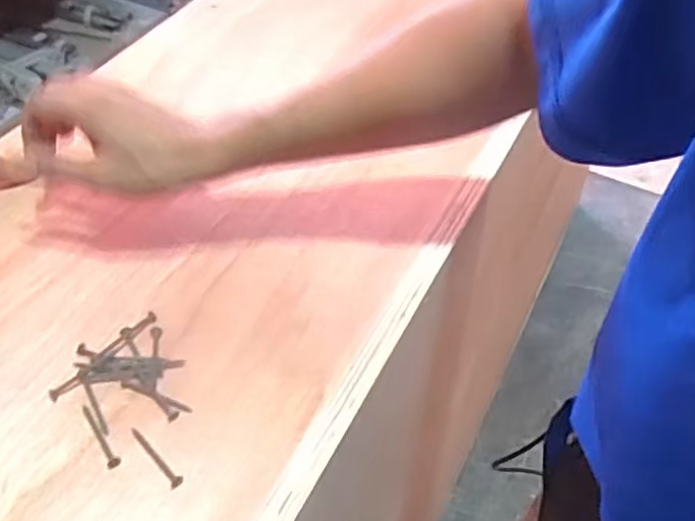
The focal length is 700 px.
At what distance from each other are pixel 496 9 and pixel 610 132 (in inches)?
3.98

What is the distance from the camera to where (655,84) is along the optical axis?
31.4 centimetres

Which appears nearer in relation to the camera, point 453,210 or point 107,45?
point 453,210

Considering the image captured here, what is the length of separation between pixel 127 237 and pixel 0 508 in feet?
0.702

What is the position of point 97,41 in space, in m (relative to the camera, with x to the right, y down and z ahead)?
(-0.748, -0.655, 2.082)

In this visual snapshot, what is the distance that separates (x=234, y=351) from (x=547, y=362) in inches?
47.37

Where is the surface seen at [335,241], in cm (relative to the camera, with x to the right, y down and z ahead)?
(-0.9, -1.4, 52.3)

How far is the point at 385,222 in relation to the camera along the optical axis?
0.548m

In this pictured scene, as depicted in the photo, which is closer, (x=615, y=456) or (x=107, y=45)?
(x=615, y=456)

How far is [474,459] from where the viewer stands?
133.5 cm

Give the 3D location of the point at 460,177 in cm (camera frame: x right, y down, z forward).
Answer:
(9.3, -6.8, 57.1)

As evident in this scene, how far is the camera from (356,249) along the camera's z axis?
1.707 feet

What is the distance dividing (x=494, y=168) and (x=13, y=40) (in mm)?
1897

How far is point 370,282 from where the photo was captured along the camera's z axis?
1.632 feet

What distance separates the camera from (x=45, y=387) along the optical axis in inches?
17.22

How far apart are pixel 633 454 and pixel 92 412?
0.306 metres

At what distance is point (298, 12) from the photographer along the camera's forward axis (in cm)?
78.9

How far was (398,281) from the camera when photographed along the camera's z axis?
1.622 feet

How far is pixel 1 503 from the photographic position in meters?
0.387

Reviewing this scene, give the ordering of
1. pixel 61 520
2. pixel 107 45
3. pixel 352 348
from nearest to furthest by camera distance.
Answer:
pixel 61 520 < pixel 352 348 < pixel 107 45

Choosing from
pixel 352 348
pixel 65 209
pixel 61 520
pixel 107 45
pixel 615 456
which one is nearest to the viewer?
pixel 615 456

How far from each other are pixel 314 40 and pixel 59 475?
1.795ft

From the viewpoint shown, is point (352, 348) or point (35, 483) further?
point (352, 348)
